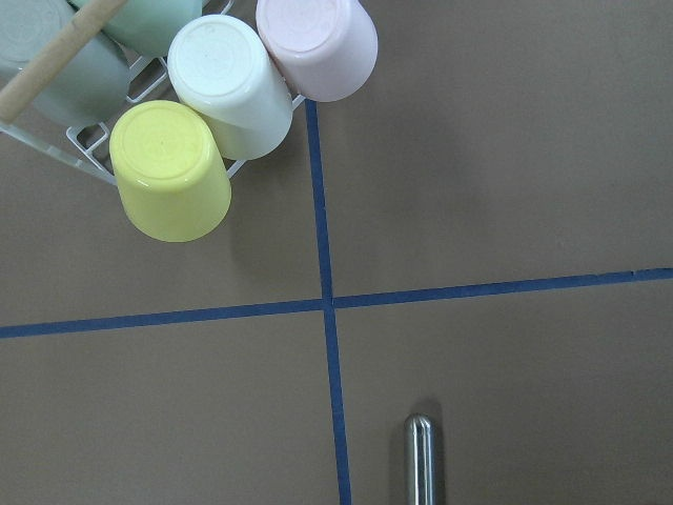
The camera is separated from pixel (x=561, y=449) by 41.1 cm.
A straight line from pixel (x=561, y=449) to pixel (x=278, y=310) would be 26.6 cm long.
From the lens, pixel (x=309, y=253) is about 42.6 cm away.
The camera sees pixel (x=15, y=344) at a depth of 42.4 cm.
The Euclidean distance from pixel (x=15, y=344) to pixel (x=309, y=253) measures 26.8 cm.
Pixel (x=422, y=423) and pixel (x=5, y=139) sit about 44.2 cm from each other.
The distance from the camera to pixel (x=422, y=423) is 39.9 cm.
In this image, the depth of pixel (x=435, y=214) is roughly 42.7 cm.
